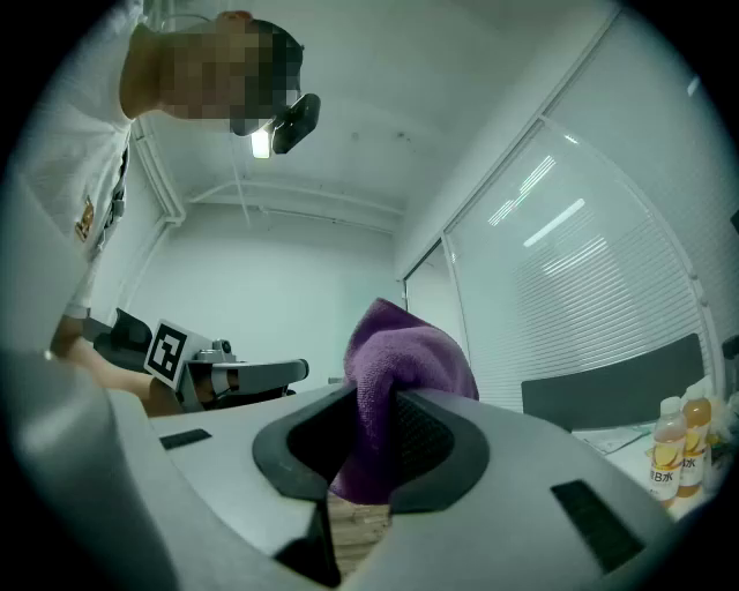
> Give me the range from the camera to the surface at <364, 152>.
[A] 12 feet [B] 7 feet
B
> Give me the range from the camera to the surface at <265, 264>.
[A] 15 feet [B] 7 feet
B
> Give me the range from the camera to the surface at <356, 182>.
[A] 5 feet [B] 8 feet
B
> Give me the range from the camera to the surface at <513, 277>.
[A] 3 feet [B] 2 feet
A
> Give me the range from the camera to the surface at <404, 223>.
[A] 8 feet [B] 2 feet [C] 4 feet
A
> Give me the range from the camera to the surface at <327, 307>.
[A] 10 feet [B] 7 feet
B
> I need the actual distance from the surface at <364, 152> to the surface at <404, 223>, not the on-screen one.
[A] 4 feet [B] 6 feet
A
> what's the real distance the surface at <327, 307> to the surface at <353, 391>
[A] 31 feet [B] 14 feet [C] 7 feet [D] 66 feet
C
